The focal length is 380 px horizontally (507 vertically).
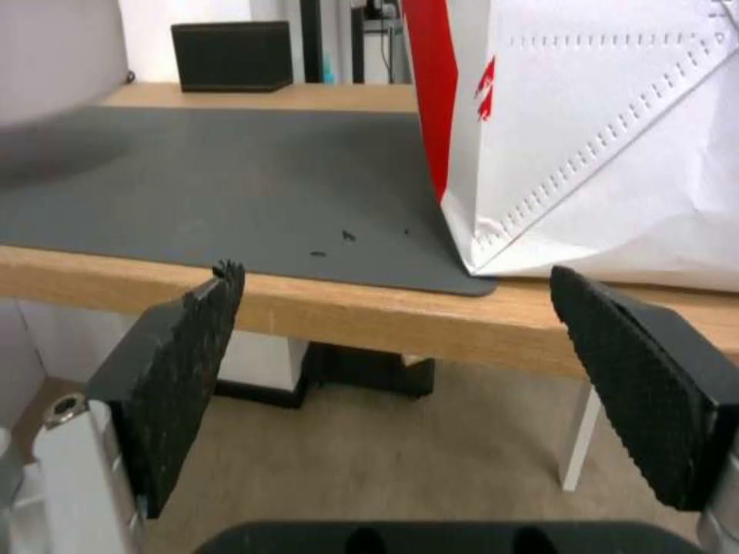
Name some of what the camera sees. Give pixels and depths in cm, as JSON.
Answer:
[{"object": "bag", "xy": [600, 139], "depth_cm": 18.3}, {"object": "mat", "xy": [231, 184], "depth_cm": 35.6}]

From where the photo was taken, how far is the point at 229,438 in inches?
43.88

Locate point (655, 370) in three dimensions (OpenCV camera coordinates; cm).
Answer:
(6.3, 1.6, 8.2)

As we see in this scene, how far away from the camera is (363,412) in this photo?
116.1cm

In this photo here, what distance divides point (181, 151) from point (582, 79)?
428 mm

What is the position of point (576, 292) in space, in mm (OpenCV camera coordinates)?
(63, 4, 113)

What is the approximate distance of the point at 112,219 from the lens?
1.025 feet

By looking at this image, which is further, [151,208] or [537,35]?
[151,208]

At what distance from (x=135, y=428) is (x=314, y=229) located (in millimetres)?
209

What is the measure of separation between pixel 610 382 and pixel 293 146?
0.41 meters

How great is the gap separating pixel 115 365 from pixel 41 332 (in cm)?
157.6

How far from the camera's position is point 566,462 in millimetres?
991

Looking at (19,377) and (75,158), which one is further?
(19,377)

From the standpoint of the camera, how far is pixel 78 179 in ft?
1.27

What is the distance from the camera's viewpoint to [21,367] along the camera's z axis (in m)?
1.20

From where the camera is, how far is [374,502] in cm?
95.6

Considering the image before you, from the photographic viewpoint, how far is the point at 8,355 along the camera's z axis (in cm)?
115.6

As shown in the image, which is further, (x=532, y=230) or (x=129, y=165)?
(x=129, y=165)
